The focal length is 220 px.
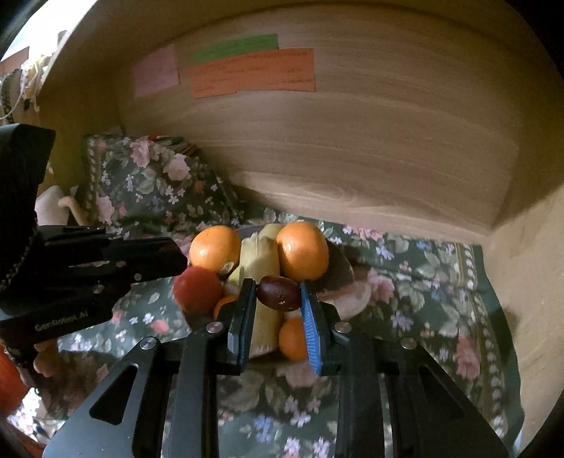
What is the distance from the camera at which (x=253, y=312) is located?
10.2 centimetres

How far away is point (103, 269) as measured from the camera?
91 mm

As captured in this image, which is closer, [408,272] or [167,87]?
[408,272]

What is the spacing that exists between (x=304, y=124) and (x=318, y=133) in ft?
0.08

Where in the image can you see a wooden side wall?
(529,264)

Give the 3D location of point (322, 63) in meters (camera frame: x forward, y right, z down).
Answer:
(0.207, 0.057, -0.214)

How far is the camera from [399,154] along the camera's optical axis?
0.24 m

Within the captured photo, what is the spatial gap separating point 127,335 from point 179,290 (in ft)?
0.33

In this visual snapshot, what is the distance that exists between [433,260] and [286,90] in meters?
0.31

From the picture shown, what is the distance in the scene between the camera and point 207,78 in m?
0.27

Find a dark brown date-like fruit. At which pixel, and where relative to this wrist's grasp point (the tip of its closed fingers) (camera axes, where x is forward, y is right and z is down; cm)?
(279,293), offset (-1.6, 0.0, -0.4)

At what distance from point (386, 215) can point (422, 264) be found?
9.4 centimetres

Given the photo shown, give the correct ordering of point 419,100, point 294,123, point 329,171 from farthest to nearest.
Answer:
point 329,171, point 294,123, point 419,100

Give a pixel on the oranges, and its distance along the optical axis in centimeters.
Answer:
[216, 248], 22.1 centimeters

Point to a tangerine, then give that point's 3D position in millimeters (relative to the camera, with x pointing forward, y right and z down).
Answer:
[293, 340], at (151, 12, 82)

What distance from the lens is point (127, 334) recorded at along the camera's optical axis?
18.5 cm

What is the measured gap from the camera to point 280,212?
1.175ft

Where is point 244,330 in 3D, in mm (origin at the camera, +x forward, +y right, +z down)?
(79, -13, 38)

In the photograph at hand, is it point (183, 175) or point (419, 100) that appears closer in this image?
point (419, 100)

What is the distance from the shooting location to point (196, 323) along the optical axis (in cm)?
19.4

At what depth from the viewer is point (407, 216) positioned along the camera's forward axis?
0.29 m

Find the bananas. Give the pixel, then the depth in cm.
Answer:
(263, 257), 19.3 cm
